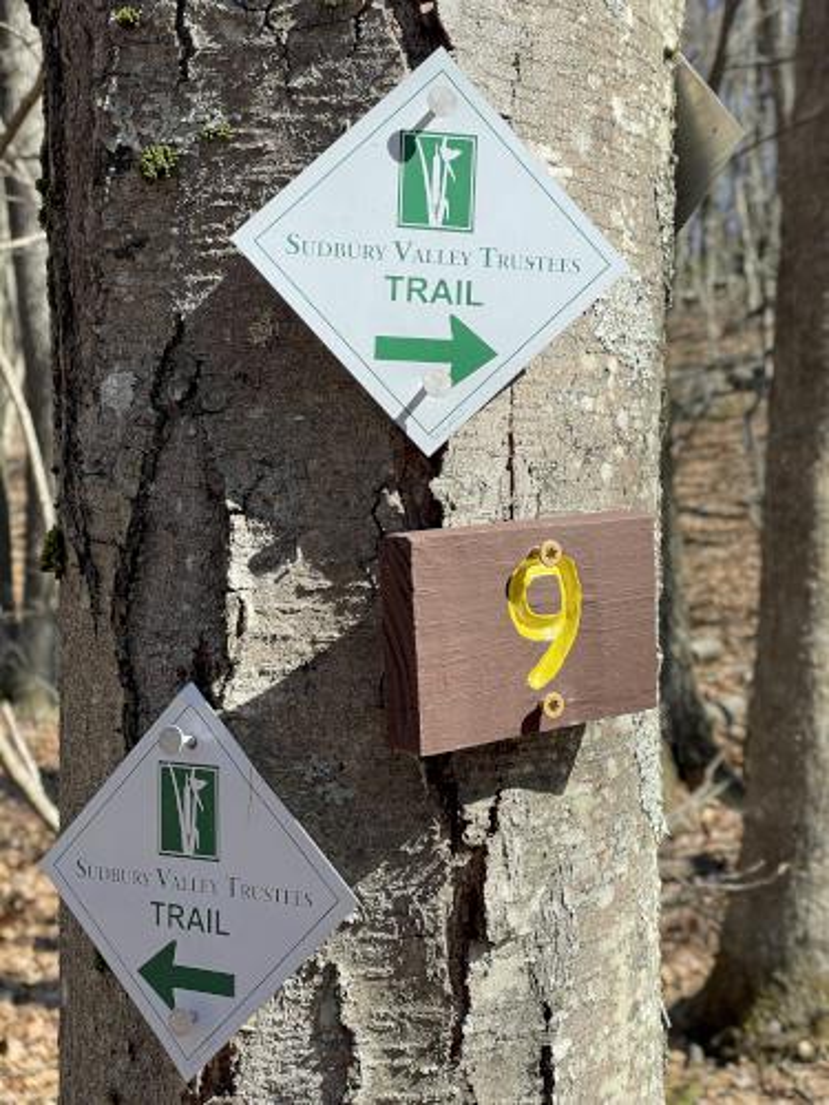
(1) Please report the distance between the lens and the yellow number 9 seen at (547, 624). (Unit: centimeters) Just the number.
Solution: 76.3
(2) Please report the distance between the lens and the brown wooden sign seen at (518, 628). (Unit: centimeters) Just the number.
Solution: 75.3
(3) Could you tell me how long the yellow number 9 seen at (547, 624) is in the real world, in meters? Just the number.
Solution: 0.053
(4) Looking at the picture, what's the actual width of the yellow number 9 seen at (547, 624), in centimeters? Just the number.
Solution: 2.6
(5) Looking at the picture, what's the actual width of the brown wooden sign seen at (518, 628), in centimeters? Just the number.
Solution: 10.2
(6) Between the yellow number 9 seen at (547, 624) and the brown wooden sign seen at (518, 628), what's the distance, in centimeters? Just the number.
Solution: 1.5
